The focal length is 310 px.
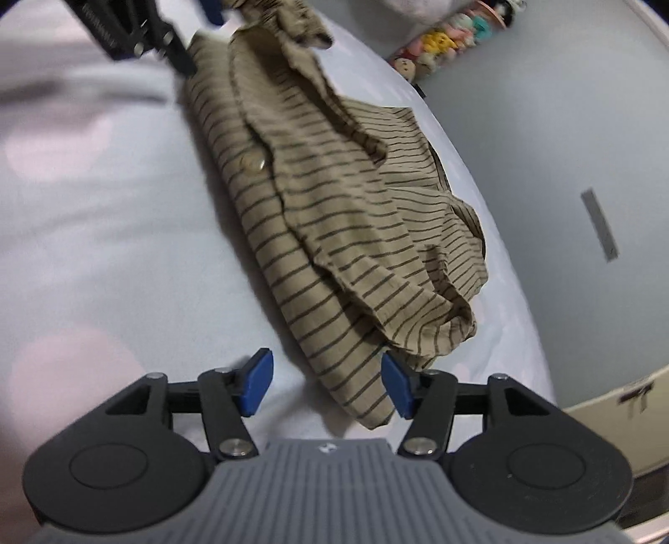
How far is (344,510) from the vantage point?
0.126 ft

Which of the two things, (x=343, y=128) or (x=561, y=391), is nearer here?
(x=343, y=128)

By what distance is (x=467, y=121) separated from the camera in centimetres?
150.4

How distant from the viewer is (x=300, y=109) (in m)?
0.24

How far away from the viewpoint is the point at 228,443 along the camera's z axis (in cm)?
5.6

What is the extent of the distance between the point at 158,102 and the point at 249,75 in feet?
0.27

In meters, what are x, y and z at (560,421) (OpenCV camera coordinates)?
(0.055, 0.034, 0.053)

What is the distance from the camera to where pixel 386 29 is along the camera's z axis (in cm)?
134.8

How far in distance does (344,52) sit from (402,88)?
337 millimetres

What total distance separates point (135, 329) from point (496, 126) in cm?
186.9

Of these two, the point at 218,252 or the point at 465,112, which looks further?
the point at 465,112

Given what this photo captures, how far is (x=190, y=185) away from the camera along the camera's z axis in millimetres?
170

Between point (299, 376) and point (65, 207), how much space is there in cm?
15.1

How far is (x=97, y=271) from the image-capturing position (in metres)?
0.11

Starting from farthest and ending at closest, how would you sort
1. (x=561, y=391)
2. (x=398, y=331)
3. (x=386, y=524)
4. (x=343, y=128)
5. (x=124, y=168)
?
1. (x=561, y=391)
2. (x=343, y=128)
3. (x=398, y=331)
4. (x=124, y=168)
5. (x=386, y=524)

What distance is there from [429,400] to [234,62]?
26.4 cm

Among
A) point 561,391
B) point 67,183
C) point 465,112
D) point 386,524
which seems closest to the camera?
point 386,524

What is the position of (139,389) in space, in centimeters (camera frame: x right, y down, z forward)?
(-5.4, 3.2, 7.4)

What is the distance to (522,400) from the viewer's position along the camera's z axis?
0.231 feet

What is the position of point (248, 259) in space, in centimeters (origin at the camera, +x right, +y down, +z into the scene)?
(-4.8, -1.2, 18.1)

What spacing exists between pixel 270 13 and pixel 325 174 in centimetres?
32.3

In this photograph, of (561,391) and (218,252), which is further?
(561,391)

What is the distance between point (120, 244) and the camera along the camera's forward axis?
12.4cm
